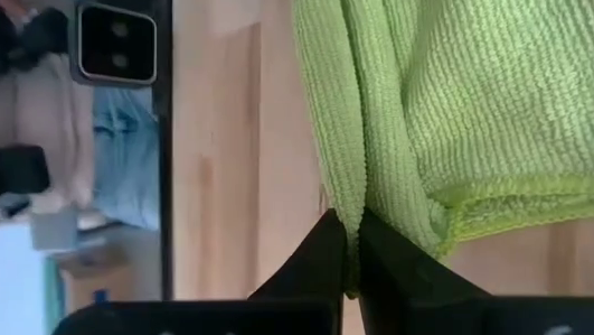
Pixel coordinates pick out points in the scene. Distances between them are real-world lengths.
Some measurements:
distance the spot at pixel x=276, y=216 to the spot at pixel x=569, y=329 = 5.8 inches
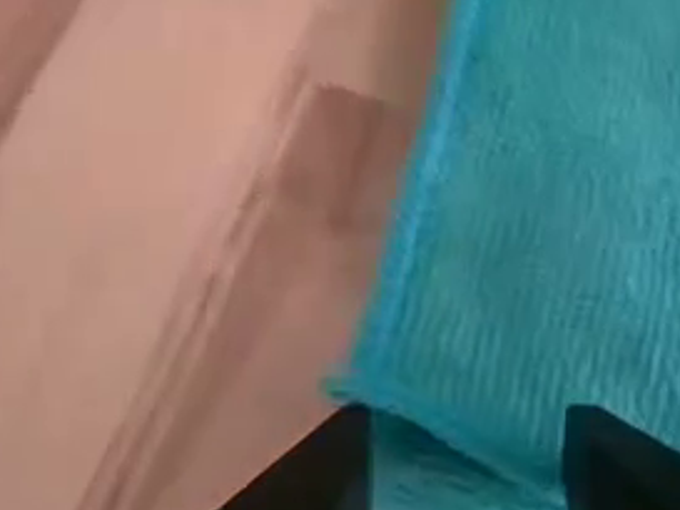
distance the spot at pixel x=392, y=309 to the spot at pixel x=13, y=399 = 2.3 inches
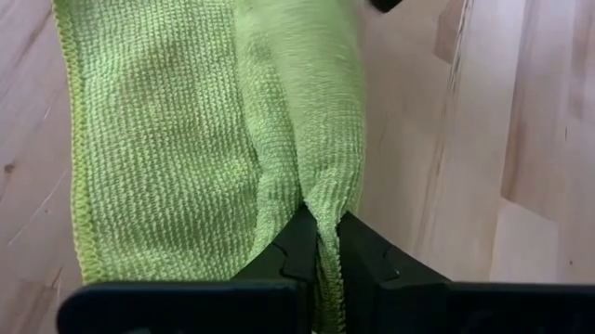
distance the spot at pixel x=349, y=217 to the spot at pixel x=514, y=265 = 3.1 inches
